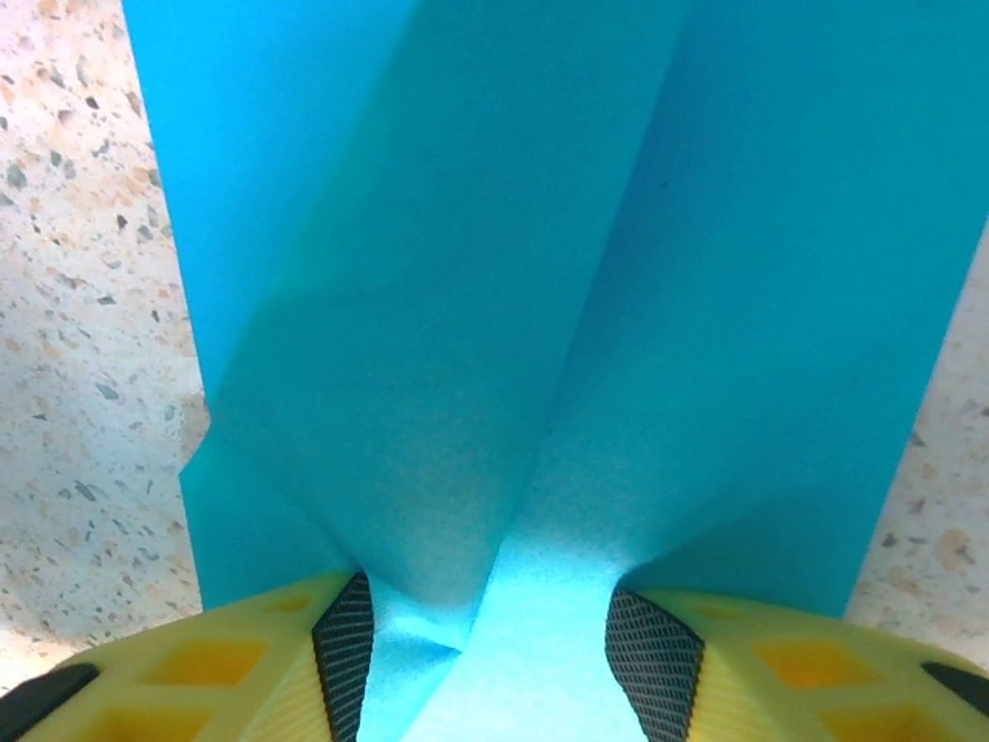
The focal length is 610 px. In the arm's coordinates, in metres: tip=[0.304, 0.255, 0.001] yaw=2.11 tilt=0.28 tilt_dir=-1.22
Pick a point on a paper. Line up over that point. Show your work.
Paper: at (541, 279)
Where the gripper would land: (507, 597)
Gap right in the picture ~ 0.005 m
Gap up in the picture ~ 0.051 m
Picture right, in the arm's axes = (cos(yaw), sin(yaw)) = (cos(2.11), sin(2.11)) = (-0.513, 0.858)
Picture up, in the arm's axes = (-sin(yaw), cos(yaw)) = (-0.858, -0.513)
Move = gap right * picture right + gap up * picture up = 0.005 * (-0.513, 0.858) + 0.051 * (-0.858, -0.513) = (-0.046, -0.022) m
Goal = tip + move = (0.304, 0.255) + (-0.046, -0.022) = (0.258, 0.233) m
Distance to move = sqrt((-0.046)**2 + (-0.022)**2) = 0.051 m
Already lined up (within 0.02 m)? 0.051 >= 0.02, so no
